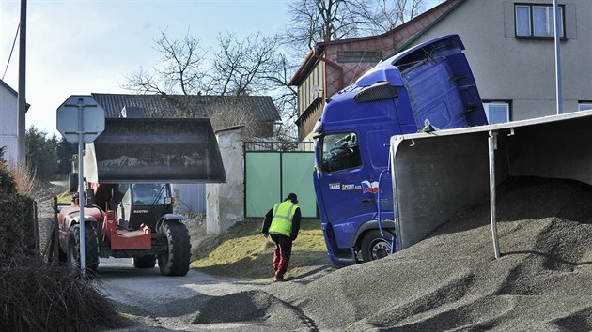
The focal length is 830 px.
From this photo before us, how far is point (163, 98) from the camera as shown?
139 feet

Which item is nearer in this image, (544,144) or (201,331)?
(201,331)

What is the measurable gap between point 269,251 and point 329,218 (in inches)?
184

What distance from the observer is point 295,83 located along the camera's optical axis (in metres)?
37.8

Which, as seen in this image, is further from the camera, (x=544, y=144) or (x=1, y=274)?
(x=544, y=144)

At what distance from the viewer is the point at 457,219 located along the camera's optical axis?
11.6m

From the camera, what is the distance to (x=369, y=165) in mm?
13398

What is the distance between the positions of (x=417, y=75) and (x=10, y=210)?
687 centimetres

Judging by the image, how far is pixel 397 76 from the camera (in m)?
13.2

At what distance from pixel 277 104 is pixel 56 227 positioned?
34.8 m

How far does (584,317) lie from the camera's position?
25.7 ft

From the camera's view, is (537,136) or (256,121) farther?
(256,121)

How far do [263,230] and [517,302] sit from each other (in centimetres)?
743

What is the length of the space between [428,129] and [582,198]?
7.16ft

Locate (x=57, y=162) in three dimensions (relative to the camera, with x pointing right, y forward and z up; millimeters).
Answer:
(-21534, 75000, 297)

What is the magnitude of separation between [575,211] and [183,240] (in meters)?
8.82

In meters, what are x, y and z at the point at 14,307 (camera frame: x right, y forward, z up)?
(-2.88, 8.49, -1.45)

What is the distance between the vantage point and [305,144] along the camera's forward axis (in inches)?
1087

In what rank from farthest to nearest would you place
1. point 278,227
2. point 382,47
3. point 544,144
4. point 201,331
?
point 382,47 > point 278,227 > point 544,144 > point 201,331

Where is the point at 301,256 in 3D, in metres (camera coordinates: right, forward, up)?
(0.11, 17.16, -1.88)

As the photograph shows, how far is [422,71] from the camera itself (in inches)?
542

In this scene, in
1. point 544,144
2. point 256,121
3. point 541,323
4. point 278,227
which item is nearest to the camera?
point 541,323

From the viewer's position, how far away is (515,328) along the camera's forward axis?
25.8 feet
